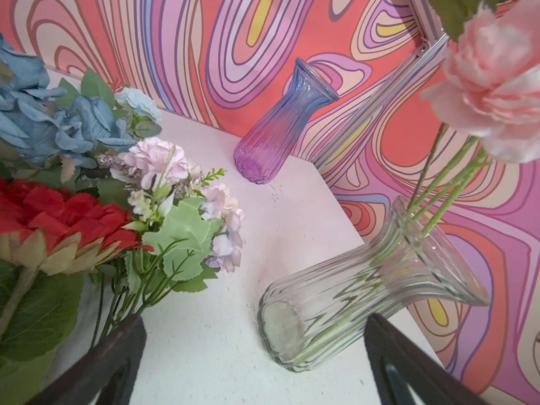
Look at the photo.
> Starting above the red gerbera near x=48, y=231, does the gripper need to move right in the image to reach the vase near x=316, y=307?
Yes.
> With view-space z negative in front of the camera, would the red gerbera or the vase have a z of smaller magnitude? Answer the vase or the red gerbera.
The red gerbera.
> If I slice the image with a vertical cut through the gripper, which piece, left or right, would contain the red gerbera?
Left.
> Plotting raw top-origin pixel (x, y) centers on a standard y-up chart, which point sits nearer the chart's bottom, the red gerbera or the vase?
The red gerbera.
